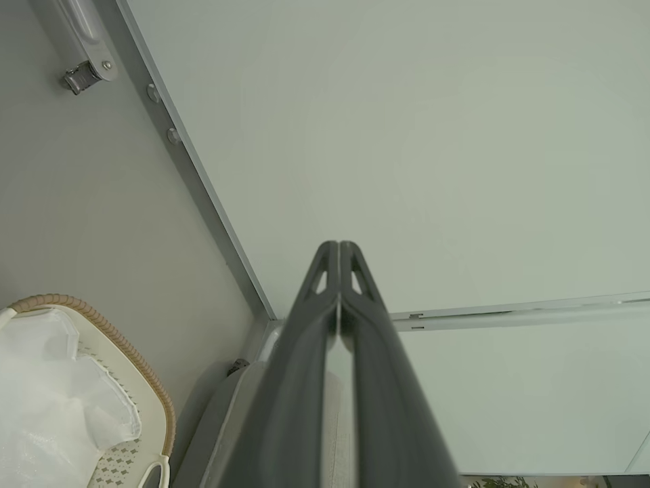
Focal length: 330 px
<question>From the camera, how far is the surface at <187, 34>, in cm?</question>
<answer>56.4</answer>
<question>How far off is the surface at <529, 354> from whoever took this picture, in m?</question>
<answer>0.914</answer>
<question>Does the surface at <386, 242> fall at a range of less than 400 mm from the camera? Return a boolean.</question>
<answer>false</answer>
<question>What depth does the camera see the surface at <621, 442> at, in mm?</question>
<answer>1104</answer>
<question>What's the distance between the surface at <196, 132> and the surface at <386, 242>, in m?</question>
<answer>0.475</answer>
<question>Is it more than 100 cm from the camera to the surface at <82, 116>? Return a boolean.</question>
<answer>false</answer>
